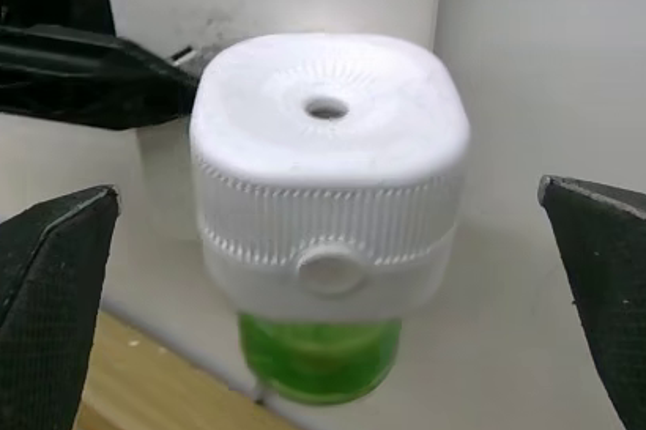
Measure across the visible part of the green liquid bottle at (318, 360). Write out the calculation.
Physical span ≈ 3.8 cm
Endpoints: (245, 358), (393, 363)
Span in pixels = √((393 - 245)² + (363 - 358)²) = 148 px
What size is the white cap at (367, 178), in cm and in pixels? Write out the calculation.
Physical span ≈ 4.7 cm
Endpoints: (196, 178), (462, 178)
Span in pixels = 462 - 196 = 266 px
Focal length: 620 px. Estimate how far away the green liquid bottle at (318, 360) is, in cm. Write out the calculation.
Depth = focal length · physical span / span in pixels = 620 · 3.8 / 148 = 15.9 cm
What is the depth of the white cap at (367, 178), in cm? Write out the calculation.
Depth = focal length · physical span / span in pixels = 620 · 4.7 / 266 = 11.0 cm
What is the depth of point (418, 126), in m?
0.11
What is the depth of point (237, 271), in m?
0.11
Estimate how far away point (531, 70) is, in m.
0.18
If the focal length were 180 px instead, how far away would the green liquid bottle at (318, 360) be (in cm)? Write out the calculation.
Depth = focal length · physical span / span in pixels = 180 · 3.8 / 148 = 4.6 cm
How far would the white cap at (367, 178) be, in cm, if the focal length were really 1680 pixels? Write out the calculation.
Depth = focal length · physical span / span in pixels = 1680 · 4.7 / 266 = 29.7 cm
